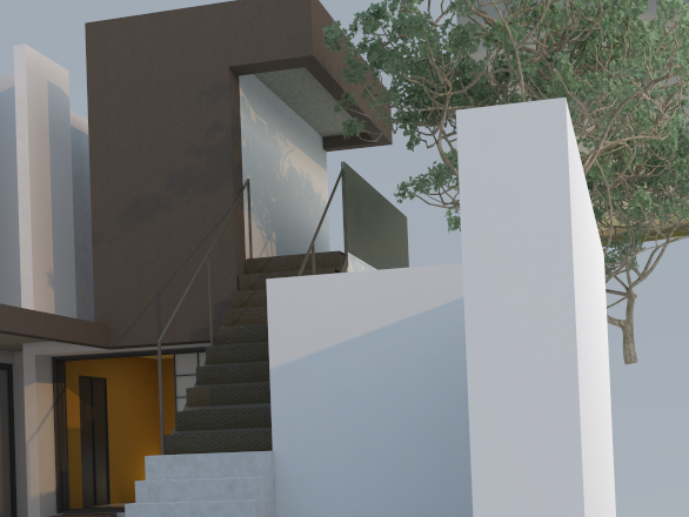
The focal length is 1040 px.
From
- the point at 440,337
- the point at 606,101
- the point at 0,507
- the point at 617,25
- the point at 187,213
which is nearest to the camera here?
the point at 440,337

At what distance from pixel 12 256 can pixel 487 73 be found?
6.82m

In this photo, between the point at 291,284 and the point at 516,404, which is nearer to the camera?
the point at 516,404

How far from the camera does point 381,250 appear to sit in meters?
13.4

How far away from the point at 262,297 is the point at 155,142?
2.31 meters

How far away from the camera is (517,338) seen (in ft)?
14.8

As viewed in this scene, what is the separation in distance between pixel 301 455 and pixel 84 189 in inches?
322

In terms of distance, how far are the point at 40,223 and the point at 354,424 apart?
19.6 ft

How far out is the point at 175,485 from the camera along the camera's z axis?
879 centimetres

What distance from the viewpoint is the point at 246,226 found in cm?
1210

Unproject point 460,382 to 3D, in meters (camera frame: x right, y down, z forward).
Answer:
(0.97, 1.03, 8.60)

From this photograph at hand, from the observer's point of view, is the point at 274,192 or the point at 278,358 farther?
the point at 274,192

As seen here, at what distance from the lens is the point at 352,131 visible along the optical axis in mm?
12174

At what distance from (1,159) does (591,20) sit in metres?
7.97

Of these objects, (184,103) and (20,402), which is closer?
(184,103)

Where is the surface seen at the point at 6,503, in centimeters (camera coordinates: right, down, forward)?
(-430, 310, 1307)

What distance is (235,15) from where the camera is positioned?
1212 centimetres

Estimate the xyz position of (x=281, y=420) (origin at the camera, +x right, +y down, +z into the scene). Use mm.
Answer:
(-551, 1404, 8991)

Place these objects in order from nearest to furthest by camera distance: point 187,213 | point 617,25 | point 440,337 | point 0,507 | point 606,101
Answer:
point 440,337 → point 617,25 → point 187,213 → point 0,507 → point 606,101

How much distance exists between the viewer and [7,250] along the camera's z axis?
1382cm

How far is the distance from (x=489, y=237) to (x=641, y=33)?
531 cm

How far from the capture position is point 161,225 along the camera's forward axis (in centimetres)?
1199

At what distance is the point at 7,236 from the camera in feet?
45.4
